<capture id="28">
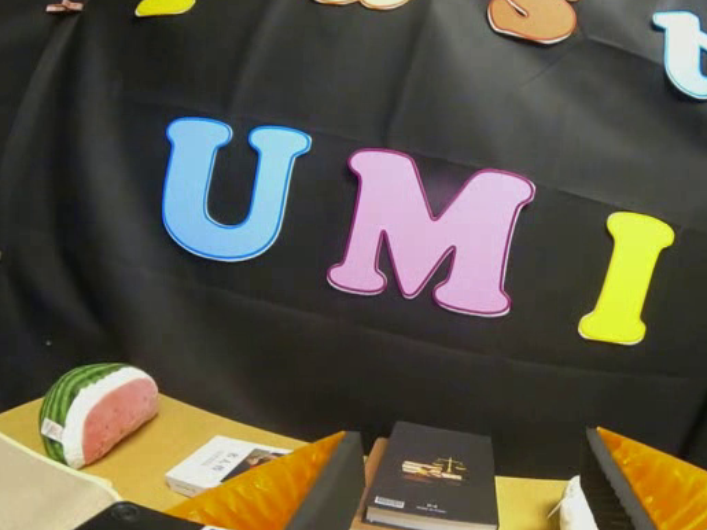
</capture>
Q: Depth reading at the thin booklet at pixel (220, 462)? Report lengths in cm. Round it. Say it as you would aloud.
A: Sixty-three centimetres
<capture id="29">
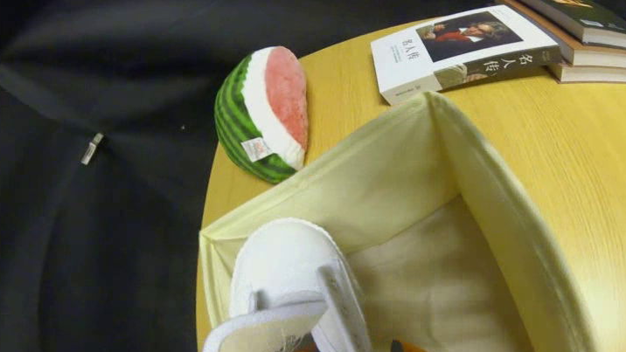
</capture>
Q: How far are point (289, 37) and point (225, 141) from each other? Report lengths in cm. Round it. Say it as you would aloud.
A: Thirty-eight centimetres
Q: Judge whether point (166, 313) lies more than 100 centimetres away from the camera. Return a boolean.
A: False
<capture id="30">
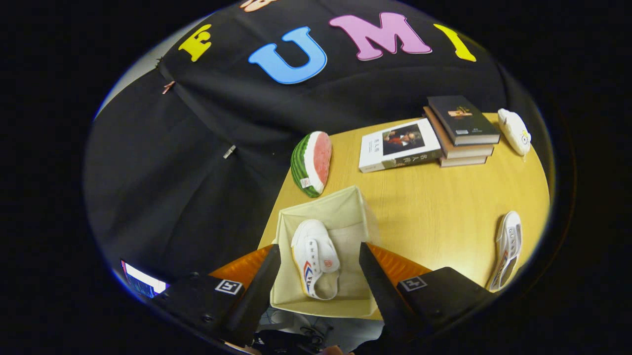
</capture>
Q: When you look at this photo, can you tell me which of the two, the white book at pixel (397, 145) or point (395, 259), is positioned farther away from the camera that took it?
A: The white book at pixel (397, 145)
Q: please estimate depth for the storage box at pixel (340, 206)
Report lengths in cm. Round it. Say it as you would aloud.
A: Thirty-four centimetres
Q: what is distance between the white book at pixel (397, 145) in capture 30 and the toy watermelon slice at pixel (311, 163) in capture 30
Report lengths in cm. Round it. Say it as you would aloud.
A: Thirty centimetres
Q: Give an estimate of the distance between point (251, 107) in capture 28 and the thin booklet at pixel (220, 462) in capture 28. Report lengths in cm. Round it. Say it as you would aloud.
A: Seventy-seven centimetres
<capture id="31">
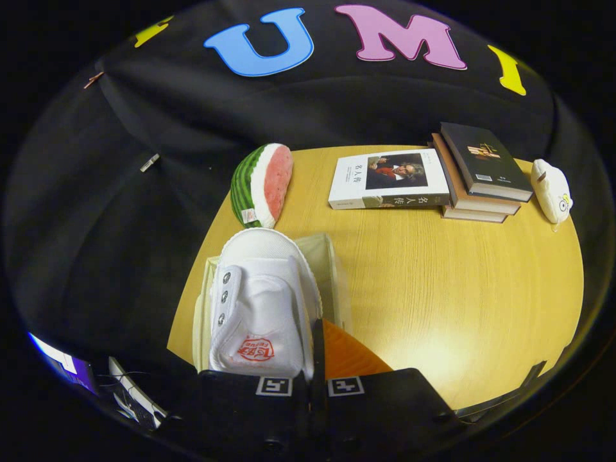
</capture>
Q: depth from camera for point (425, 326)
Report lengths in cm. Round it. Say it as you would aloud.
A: Thirty centimetres
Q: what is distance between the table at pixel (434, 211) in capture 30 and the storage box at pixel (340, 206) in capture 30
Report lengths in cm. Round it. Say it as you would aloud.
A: Twenty-five centimetres
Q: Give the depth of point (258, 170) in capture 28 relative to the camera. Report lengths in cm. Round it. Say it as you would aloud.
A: Ninety-one centimetres
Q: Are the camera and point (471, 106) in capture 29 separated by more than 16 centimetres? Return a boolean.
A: True
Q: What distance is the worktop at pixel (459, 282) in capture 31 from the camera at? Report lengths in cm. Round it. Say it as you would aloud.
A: Thirty-two centimetres
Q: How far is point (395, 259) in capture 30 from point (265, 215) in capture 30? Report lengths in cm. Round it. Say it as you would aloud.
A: One hundred eight centimetres
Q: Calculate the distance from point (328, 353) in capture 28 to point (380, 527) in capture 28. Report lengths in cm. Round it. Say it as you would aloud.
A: Forty-seven centimetres
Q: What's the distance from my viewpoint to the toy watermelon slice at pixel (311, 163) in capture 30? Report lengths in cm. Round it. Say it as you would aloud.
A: Fifty-five centimetres
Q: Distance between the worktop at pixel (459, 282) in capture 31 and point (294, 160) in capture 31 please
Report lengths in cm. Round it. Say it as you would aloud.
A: Sixty-four centimetres
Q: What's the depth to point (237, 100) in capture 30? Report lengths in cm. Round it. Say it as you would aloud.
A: Sixty-eight centimetres
